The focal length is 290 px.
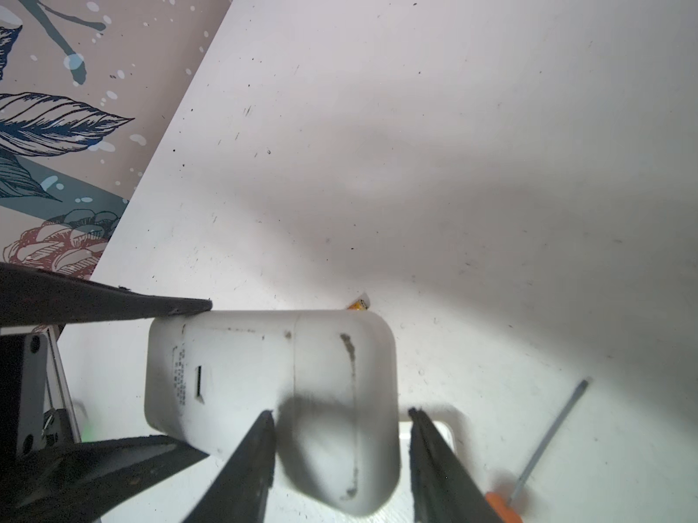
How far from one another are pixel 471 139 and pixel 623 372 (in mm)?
170

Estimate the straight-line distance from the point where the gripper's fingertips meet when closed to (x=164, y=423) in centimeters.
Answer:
9.7

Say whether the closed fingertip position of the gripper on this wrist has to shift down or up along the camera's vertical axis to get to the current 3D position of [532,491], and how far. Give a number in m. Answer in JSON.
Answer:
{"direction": "down", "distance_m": 0.068}

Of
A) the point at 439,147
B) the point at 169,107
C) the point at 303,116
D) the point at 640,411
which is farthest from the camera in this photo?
the point at 169,107

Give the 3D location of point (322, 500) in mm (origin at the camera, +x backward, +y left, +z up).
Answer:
(-91, 8, -69)

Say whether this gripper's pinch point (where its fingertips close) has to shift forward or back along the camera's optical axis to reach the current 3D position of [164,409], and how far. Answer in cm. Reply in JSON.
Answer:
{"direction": "forward", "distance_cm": 4.4}

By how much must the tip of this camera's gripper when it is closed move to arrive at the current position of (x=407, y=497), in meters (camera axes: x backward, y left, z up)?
(-0.096, -0.040, -0.092)

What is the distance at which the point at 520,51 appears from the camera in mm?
231

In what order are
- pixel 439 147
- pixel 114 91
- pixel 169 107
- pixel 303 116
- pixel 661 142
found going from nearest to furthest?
pixel 661 142 → pixel 439 147 → pixel 303 116 → pixel 114 91 → pixel 169 107

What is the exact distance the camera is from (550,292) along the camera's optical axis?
0.595 feet

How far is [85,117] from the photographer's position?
502 mm

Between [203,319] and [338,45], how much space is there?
0.349 meters

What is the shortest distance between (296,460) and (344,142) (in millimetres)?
271

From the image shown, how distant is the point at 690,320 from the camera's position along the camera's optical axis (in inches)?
5.89

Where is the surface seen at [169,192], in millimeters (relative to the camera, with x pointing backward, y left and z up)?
(-469, 291, 105)

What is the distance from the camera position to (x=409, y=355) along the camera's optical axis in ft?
0.699

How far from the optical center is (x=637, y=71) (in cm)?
18.8

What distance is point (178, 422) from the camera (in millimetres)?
133

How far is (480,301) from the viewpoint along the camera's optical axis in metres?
0.199

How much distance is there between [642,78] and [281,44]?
406mm

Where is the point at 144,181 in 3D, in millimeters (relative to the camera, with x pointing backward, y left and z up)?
(-531, 376, 139)

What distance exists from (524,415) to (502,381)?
19 millimetres

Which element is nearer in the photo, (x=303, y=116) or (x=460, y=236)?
(x=460, y=236)

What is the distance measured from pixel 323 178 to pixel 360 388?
9.77 inches

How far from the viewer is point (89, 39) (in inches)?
18.48

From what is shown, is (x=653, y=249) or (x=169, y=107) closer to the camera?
(x=653, y=249)

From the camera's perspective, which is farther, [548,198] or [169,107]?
[169,107]
